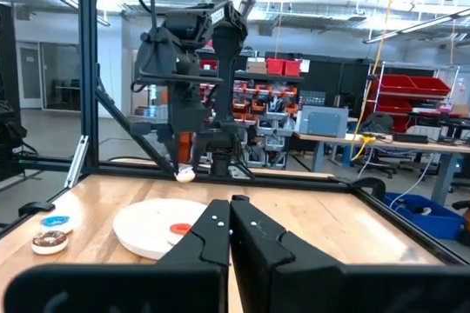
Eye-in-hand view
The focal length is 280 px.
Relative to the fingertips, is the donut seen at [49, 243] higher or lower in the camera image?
lower
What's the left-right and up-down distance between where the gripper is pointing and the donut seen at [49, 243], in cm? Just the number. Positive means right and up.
(-23.7, -20.9)
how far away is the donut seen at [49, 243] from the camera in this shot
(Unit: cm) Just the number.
41.5
